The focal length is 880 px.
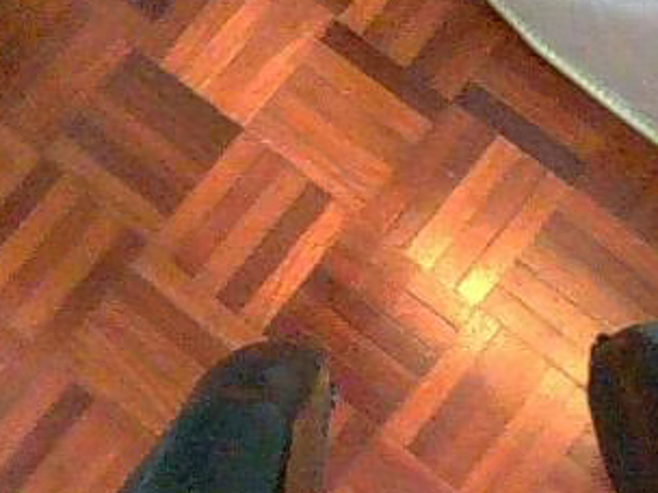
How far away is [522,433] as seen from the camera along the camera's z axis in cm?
68.5

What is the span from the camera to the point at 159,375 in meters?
0.746

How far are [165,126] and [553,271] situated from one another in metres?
0.354

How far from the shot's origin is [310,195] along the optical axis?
0.754 meters

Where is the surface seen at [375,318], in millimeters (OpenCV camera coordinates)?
(39, 60, 725)

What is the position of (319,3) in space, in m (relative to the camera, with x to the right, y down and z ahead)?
(-0.006, -0.209, 0.779)

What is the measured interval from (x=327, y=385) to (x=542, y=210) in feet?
2.094

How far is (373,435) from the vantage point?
707mm

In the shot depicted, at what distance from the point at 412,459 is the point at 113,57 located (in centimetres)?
43.1

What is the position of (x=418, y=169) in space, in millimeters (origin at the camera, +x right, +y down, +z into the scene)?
(76, -64, 738)

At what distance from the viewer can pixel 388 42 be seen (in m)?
0.761

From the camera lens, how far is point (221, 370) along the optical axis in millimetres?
84

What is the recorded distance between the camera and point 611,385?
3.87 inches

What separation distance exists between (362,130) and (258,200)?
105 millimetres

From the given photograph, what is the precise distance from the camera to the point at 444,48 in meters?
0.749

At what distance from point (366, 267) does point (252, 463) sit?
66.6 centimetres

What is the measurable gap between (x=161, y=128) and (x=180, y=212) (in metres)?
0.077

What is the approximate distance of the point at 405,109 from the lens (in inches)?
29.45
